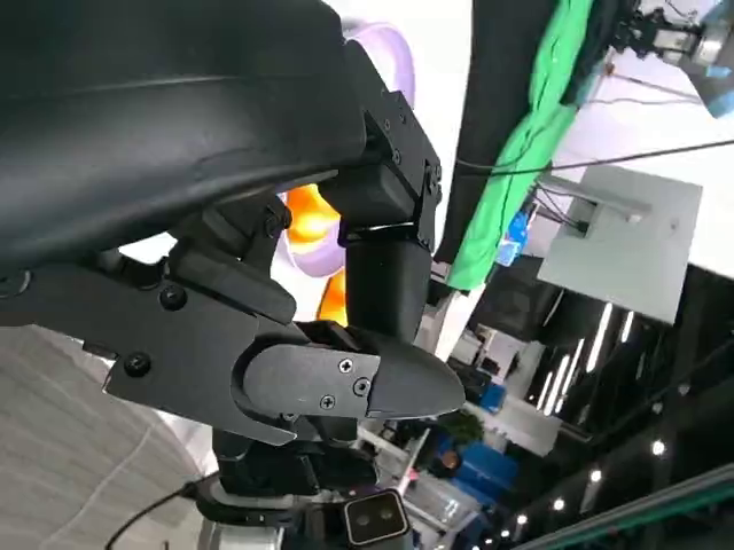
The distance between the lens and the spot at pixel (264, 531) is 267 millimeters.
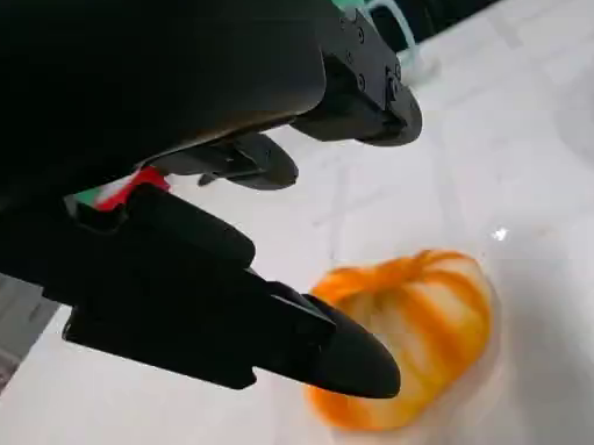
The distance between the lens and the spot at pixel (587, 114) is 277 millimeters.
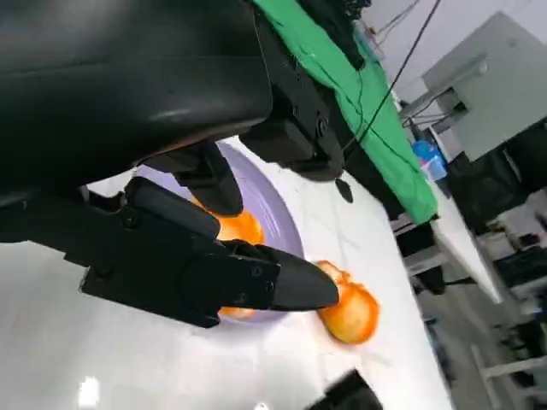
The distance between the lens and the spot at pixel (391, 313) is 528 millimeters.
